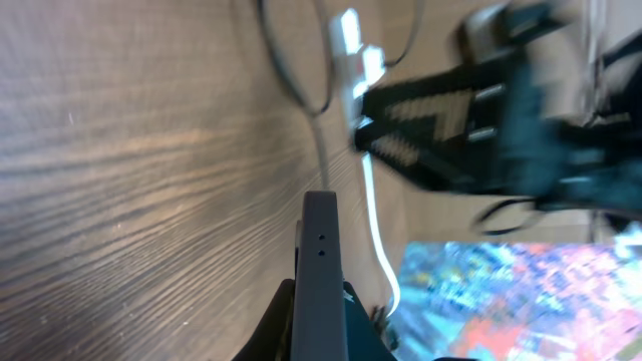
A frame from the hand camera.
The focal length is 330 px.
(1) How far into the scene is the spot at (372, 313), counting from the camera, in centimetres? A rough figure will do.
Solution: 56
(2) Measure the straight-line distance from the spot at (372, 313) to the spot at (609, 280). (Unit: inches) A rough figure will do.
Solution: 27
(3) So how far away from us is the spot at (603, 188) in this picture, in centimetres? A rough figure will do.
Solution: 20
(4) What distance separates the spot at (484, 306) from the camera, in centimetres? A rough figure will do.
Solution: 96
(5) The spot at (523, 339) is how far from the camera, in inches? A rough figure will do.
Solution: 37
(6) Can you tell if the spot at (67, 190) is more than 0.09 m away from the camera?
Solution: yep
